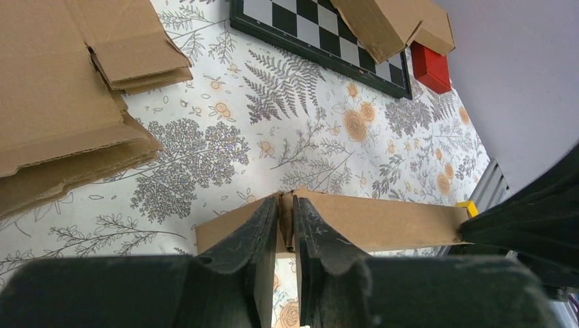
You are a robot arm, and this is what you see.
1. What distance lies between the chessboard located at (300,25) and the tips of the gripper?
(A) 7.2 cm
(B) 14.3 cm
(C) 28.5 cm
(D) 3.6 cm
C
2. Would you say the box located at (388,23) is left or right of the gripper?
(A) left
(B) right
B
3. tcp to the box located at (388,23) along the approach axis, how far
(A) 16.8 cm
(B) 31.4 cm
B
